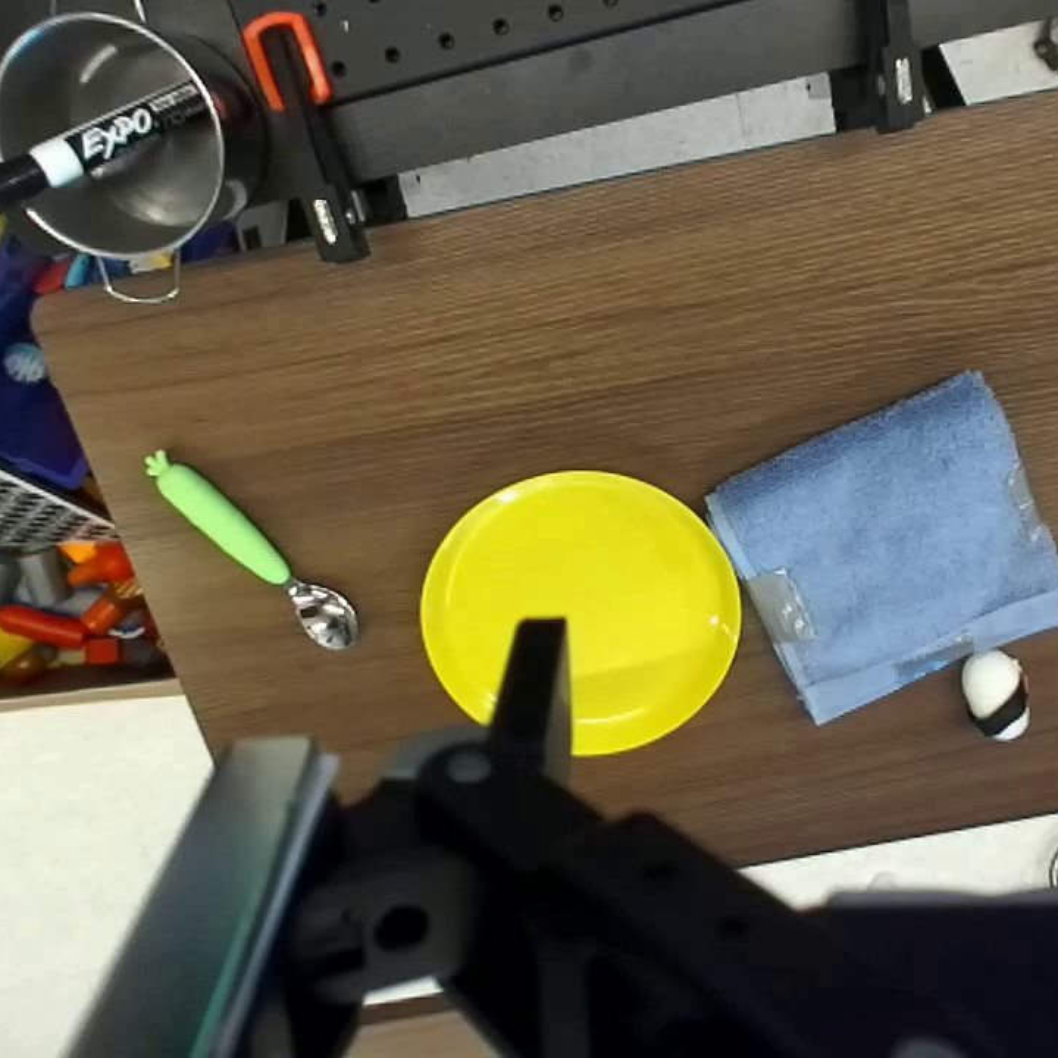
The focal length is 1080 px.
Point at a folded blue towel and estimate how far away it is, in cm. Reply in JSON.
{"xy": [914, 531], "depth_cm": 61.6}
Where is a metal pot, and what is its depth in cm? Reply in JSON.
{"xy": [108, 193], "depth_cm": 53.0}
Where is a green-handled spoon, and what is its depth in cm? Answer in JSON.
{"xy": [231, 531], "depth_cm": 58.9}
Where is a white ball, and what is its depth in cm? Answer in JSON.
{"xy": [992, 681], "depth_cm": 65.5}
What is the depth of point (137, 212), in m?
0.533
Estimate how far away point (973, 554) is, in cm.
61.9
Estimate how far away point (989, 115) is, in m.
0.552
